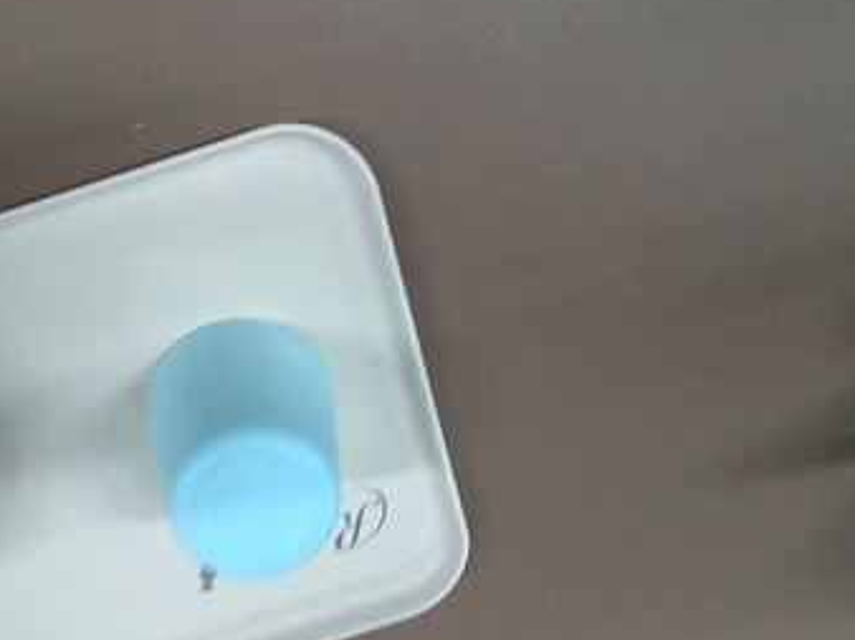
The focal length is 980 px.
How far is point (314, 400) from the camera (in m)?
0.35
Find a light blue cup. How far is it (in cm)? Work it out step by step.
Pixel: (241, 393)
Endpoints: (158, 453), (334, 443)
Apparent span = sqrt((334 - 158)^2 + (453 - 443)^2) = 176 px
Actual span ≈ 5.9 cm
Distance = focal length * actual span / apparent span = 980 * 5.9 / 176 = 32.9 cm
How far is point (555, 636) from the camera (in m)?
0.46
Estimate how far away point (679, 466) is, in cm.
43.1
